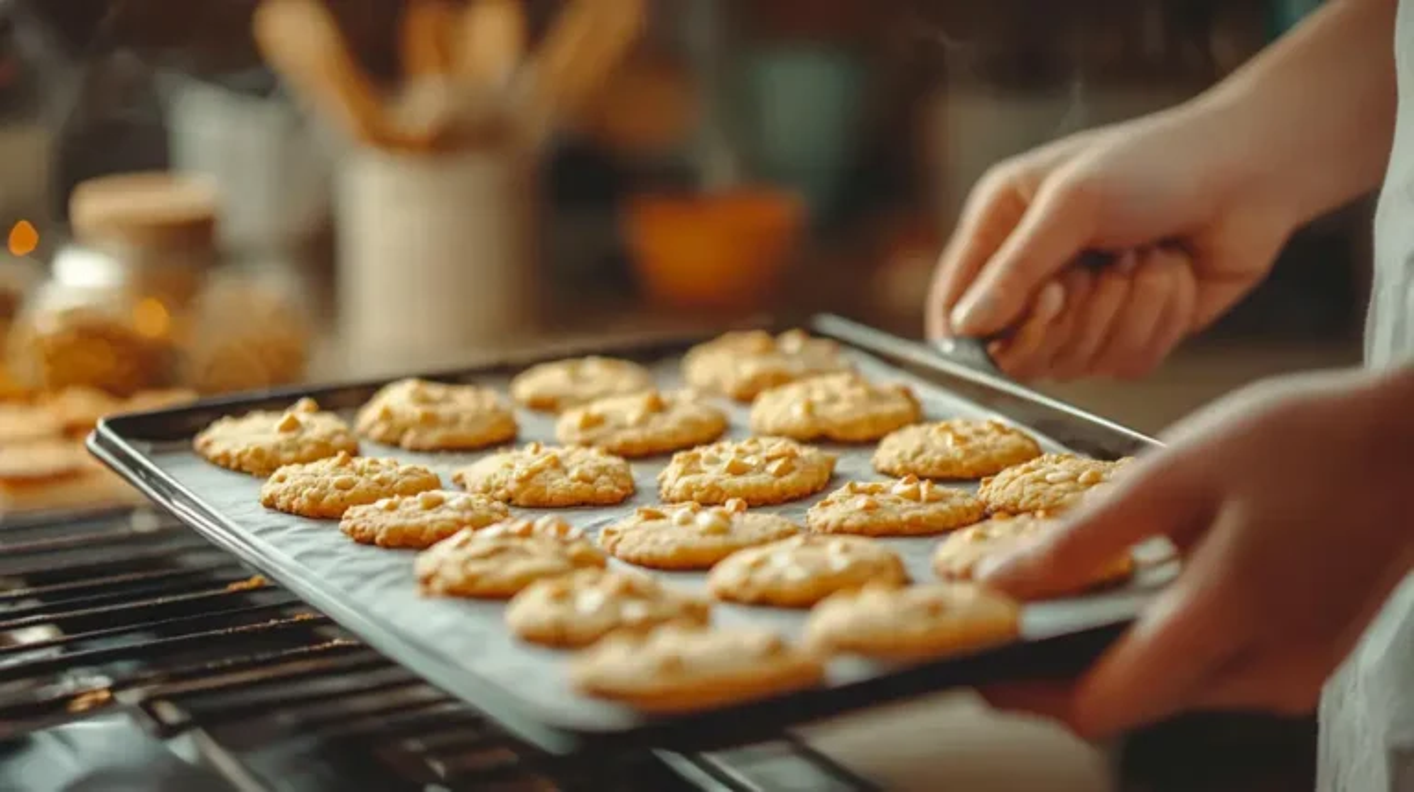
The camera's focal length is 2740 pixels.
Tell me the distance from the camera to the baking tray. 0.95 m
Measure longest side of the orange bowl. 0.12 m
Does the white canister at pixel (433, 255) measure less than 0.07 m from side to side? no
